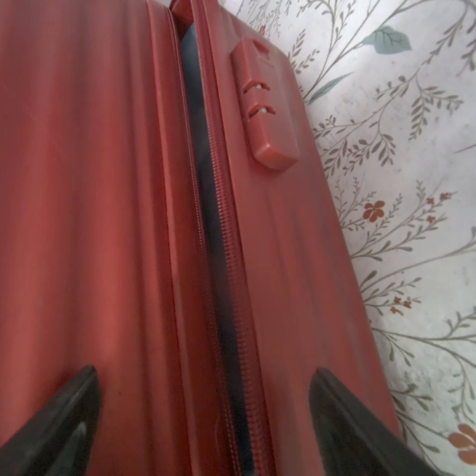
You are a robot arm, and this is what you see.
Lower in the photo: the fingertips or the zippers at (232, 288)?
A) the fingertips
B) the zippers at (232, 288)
A
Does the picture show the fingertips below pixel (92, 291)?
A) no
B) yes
B
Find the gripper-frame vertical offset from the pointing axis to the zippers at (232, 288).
up by 0.019 m
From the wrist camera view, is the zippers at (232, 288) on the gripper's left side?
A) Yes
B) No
B
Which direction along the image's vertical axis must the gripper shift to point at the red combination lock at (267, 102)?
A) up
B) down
A
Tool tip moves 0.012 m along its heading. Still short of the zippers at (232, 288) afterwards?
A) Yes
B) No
A
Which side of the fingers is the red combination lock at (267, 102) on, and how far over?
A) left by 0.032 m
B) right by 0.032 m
B
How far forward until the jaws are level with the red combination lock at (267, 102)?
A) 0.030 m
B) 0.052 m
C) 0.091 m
C
